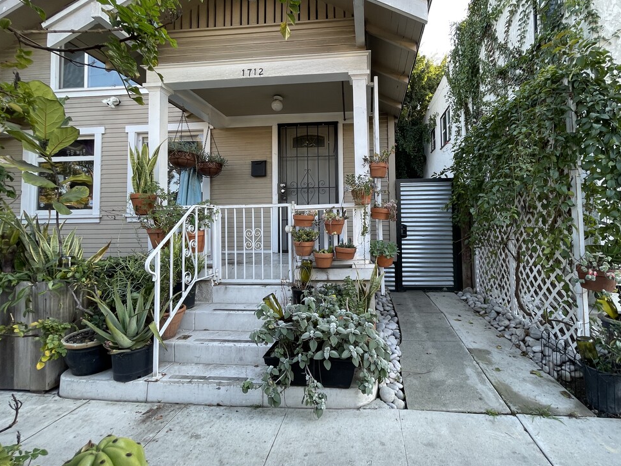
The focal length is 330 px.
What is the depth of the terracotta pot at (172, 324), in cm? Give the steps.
Edge pixels: (181, 305), (167, 339)
True span ≈ 35.4 cm
Apparent span = √((181 - 167)² + (339 - 305)²) = 37 px
Distance from the camera = focal length · true span / apparent span = 330 · 35.4 / 37 = 315.7 cm
